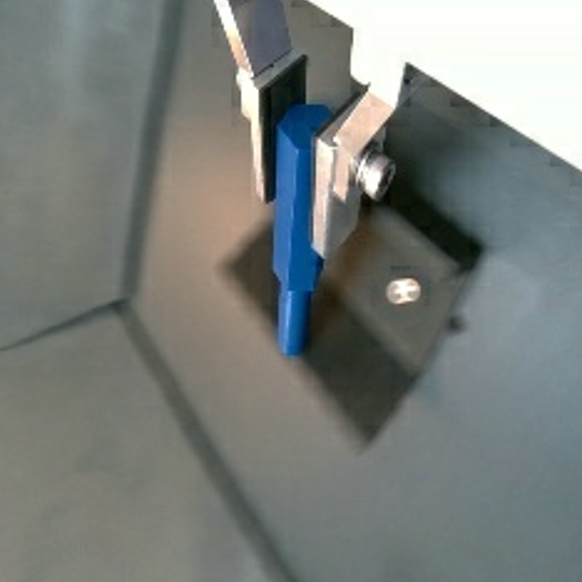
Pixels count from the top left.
the surface at 6,135 or the surface at 354,289 farther away: the surface at 6,135
front-most of the surface at 389,411, the surface at 145,152: the surface at 389,411
lens-to-surface at 140,264 distance: 38.3 cm
